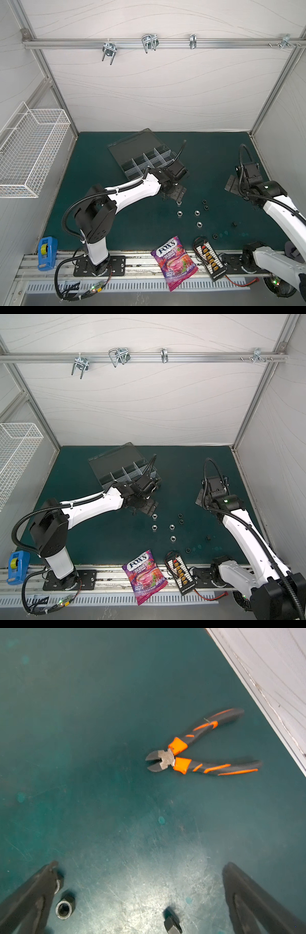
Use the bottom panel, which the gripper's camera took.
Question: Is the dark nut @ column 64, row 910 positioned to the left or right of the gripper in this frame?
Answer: That's left.

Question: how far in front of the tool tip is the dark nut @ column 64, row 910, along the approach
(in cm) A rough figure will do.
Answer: Looks like 7 cm.

